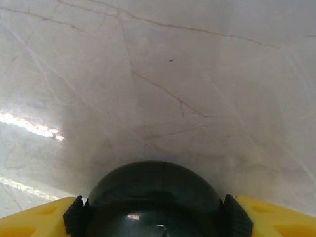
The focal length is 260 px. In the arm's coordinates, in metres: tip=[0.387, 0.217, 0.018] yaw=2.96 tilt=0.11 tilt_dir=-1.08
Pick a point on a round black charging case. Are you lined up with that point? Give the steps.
Round black charging case: pixel (152, 193)
Spot straight below the gripper: (153, 210)
Error right in the picture ≈ 0.000 m
Error up in the picture ≈ 0.016 m
Picture right, in the arm's axes = (cos(yaw), sin(yaw)) = (cos(2.96), sin(2.96)) = (-0.984, 0.181)
Picture up, in the arm's axes = (-sin(yaw), cos(yaw)) = (-0.181, -0.984)
Move = error right × picture right + error up × picture up = 0.000 × (-0.984, 0.181) + 0.016 × (-0.181, -0.984) = (-0.003, -0.016) m
New position = tip + move = (0.387, 0.217) + (-0.003, -0.016) = (0.384, 0.201) m
Distance to move = √((-0.003)² + (-0.016)²) = 0.016 m
Lined up (within 0.02 m)? 0.016 < 0.02, so yes
